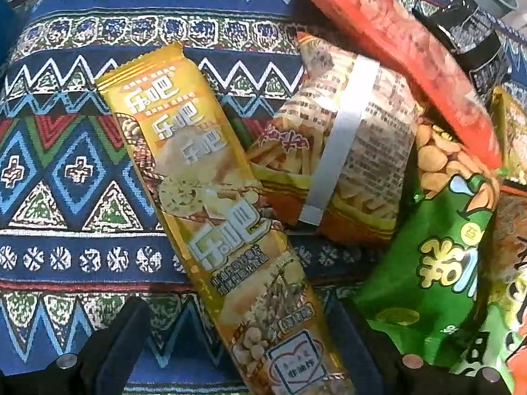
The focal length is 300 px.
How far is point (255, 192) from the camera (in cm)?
10.9
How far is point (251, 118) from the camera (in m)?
0.14
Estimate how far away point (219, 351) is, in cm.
13.0
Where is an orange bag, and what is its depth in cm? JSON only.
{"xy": [390, 35], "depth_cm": 9.2}
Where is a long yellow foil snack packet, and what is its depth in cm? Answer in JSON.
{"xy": [187, 156], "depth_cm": 10.7}
